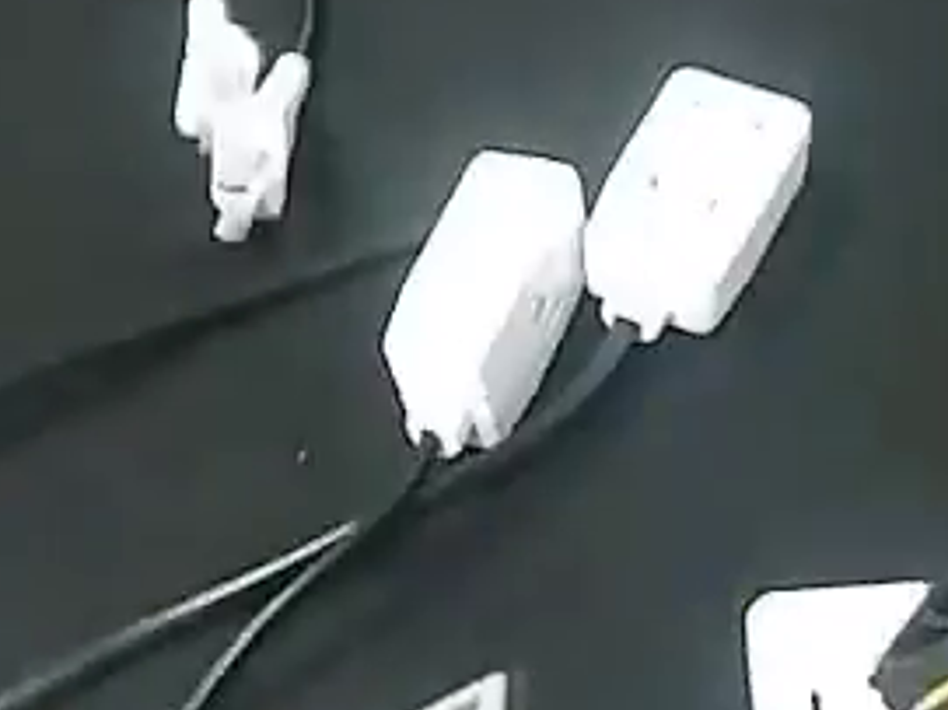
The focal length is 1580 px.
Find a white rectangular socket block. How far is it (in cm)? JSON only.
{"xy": [701, 187], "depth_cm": 30.3}
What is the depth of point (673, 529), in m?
0.30
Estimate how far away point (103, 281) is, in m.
0.35
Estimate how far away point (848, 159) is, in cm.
34.2
